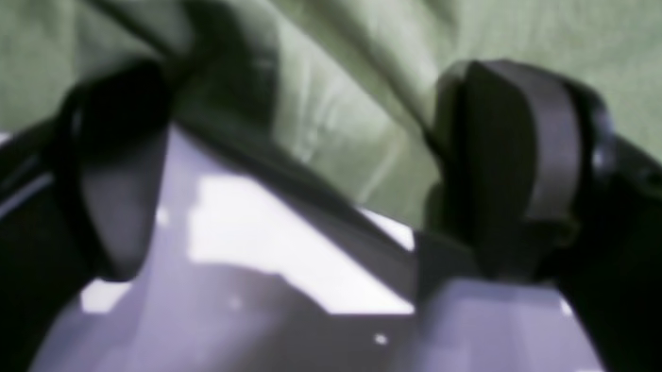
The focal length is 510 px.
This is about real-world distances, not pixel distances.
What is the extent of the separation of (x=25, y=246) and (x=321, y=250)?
6.5cm

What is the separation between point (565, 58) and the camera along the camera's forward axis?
0.343ft

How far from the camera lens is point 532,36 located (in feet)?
0.342

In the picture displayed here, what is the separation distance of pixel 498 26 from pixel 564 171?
0.045 meters

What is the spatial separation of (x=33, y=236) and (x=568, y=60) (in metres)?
0.101

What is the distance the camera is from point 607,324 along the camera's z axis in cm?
7.7

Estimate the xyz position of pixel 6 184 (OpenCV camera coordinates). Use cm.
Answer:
(-4.2, 0.0, 6.6)

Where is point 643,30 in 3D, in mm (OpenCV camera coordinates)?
(65, -32, 104)

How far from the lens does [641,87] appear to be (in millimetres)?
104

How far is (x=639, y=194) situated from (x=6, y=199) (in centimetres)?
8.2

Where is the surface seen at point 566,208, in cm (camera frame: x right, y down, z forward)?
(3.3, 0.3, 7.3)

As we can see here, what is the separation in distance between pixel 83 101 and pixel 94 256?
24 millimetres

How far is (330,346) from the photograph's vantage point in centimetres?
12.5

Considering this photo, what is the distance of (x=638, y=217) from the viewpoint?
68 mm

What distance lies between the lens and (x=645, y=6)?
0.340 ft

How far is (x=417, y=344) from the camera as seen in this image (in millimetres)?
125

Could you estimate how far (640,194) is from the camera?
6.8cm
